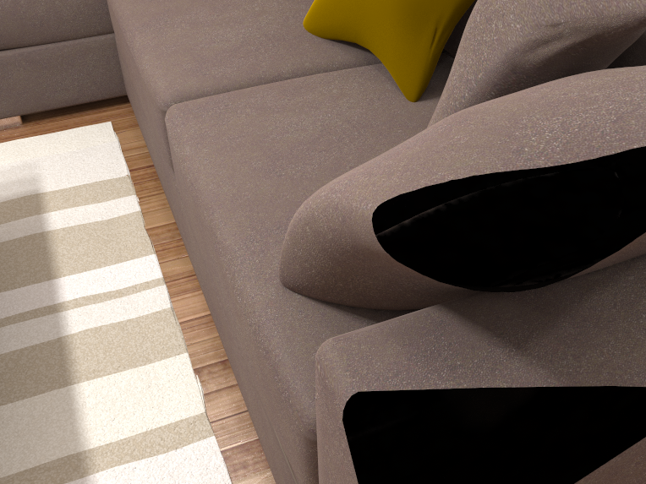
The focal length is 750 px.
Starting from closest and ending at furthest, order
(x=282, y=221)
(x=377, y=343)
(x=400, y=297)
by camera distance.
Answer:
(x=377, y=343), (x=400, y=297), (x=282, y=221)

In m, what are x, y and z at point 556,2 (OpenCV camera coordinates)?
(0.38, -0.39, 1.20)

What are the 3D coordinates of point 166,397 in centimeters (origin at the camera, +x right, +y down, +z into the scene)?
(-38, 37, 181)

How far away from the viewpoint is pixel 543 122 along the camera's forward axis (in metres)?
0.94

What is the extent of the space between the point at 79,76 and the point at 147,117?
0.75 m

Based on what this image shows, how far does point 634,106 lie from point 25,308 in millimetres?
1673

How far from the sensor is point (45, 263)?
219 centimetres

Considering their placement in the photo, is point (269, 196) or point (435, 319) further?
point (269, 196)

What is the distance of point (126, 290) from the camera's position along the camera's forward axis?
210cm

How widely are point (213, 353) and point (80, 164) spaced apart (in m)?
1.03

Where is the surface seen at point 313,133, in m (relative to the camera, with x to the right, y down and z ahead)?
(-0.02, -0.24, 1.65)

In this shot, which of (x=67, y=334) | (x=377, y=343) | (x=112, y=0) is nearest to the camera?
(x=377, y=343)

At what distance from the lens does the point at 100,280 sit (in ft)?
7.00

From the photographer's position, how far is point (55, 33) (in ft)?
8.56

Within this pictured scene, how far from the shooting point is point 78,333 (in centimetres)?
197

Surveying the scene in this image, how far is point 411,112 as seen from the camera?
1.70 meters

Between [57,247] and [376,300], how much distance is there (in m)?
1.39

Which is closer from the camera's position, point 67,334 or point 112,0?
point 67,334

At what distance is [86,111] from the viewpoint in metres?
2.86

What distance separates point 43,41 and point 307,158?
1.50m

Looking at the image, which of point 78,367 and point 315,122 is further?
point 78,367

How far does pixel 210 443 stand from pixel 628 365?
1078 mm

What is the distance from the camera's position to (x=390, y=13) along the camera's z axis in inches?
67.9
